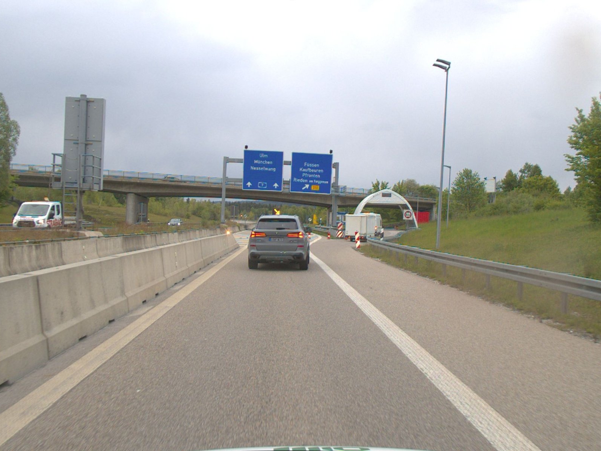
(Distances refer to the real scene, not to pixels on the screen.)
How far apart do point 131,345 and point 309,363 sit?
229 centimetres

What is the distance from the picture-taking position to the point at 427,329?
29.4 feet

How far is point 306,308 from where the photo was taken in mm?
11067

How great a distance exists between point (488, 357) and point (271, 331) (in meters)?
3.01

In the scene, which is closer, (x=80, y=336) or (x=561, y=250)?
(x=80, y=336)

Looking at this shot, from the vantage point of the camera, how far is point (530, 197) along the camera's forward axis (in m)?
79.8

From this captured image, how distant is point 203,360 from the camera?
262 inches

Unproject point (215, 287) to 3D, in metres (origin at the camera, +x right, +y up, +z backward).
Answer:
(-2.03, -1.41, -14.40)

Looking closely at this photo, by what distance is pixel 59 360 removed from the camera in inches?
260

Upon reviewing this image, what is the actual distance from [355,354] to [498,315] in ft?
14.1

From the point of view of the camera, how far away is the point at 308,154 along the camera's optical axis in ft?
261

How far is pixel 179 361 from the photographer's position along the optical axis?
6.58 m

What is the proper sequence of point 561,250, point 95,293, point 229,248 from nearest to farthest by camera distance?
point 95,293 → point 561,250 → point 229,248

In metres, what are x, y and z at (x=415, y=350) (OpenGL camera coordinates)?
(1.42, -1.46, -7.52)

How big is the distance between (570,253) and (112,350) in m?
18.4

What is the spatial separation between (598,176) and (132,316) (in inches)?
980

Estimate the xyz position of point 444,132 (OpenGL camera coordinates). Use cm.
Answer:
(827, 506, -3491)

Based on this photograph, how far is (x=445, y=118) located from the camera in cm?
3492

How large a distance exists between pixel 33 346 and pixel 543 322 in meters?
7.73

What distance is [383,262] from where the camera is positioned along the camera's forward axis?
26088 mm

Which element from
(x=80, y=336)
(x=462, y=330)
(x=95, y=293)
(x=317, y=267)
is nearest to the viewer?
(x=80, y=336)

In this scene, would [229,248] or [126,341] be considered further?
[229,248]

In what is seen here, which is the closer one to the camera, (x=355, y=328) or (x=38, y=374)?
(x=38, y=374)
